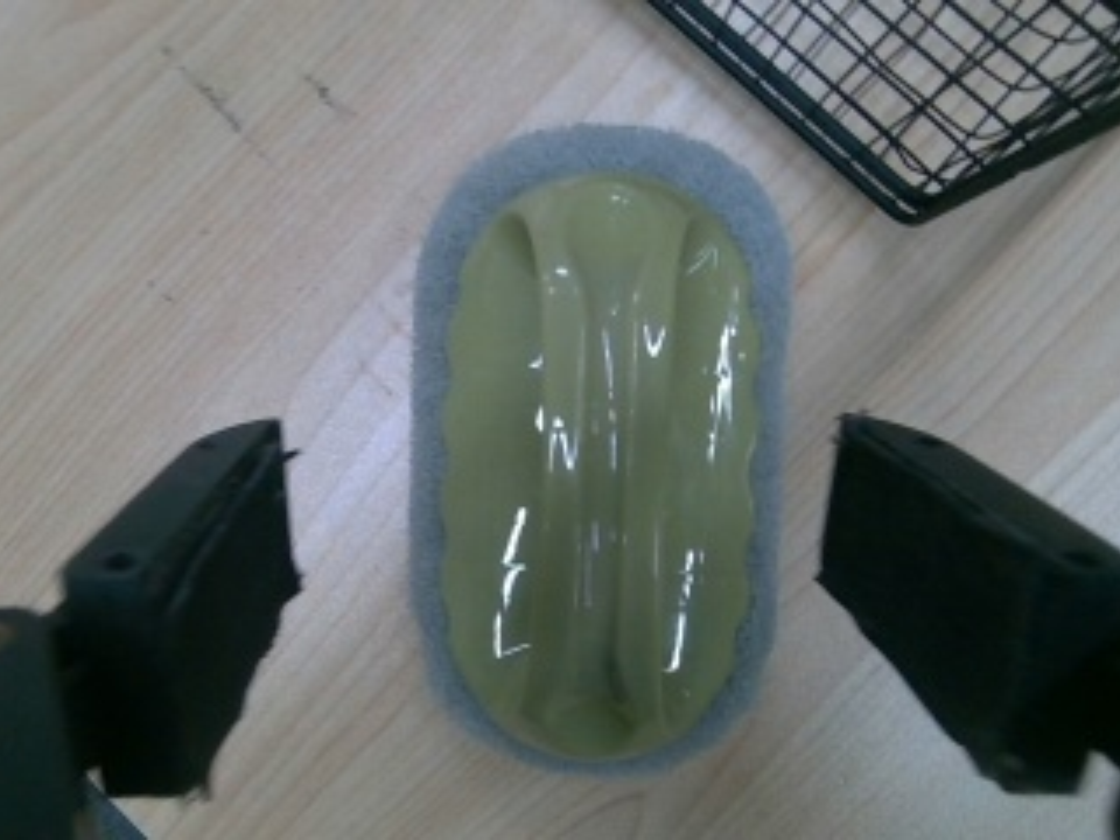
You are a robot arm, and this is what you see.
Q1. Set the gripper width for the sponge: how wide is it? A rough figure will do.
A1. approximately 3 in

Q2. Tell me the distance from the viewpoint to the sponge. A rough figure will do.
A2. approximately 5 in

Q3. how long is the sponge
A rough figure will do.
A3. approximately 5 in

